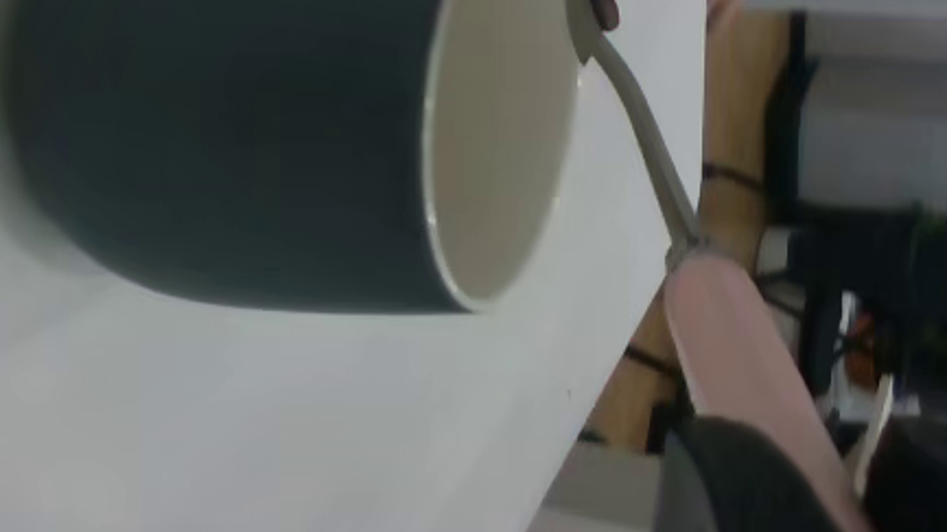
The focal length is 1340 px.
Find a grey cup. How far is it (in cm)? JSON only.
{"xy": [239, 66], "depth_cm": 22.7}
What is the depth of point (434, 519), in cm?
50.3
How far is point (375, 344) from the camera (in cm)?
43.4
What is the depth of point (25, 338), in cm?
27.8
